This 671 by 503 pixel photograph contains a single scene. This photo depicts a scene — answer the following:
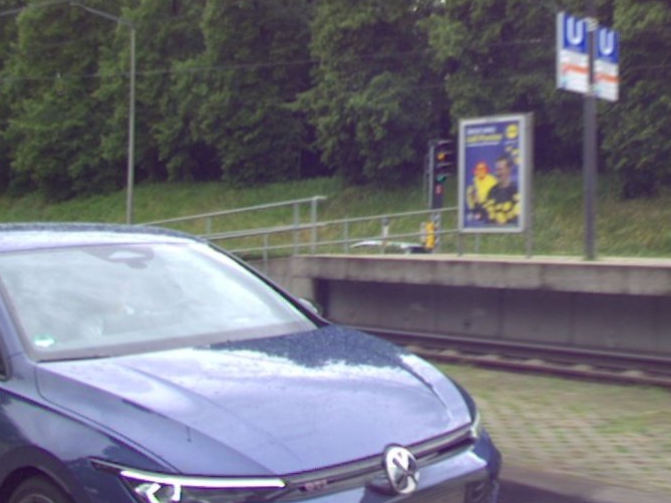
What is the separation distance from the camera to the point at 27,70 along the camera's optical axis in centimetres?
5670

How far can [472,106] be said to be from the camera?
3750 cm

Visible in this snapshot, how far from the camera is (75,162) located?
5543 centimetres

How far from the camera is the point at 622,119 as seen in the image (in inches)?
1335

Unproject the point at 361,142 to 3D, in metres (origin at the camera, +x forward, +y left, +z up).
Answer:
(40.99, -1.14, 4.38)

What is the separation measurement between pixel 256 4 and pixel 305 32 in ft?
9.69

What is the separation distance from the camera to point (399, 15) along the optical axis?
4176 centimetres

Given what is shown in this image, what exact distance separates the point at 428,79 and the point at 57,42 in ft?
83.9

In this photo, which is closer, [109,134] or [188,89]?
[188,89]

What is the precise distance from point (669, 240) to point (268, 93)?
22.1 m

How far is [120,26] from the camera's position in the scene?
5115cm

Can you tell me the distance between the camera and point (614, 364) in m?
10.7

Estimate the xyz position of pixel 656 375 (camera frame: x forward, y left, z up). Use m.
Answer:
(10.38, -3.43, -1.28)

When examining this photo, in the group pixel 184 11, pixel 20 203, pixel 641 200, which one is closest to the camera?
pixel 641 200

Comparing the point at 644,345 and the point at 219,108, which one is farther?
the point at 219,108

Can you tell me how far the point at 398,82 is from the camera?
41.4m

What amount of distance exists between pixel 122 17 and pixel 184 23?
7.03 m

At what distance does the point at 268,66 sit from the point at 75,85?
559 inches

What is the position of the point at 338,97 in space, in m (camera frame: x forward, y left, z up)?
(42.06, -0.20, 6.38)

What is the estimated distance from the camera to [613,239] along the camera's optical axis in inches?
1280

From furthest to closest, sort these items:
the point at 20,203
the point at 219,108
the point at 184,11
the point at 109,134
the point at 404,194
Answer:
the point at 20,203, the point at 109,134, the point at 184,11, the point at 219,108, the point at 404,194

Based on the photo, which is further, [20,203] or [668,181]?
[20,203]

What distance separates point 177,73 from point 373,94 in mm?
12294
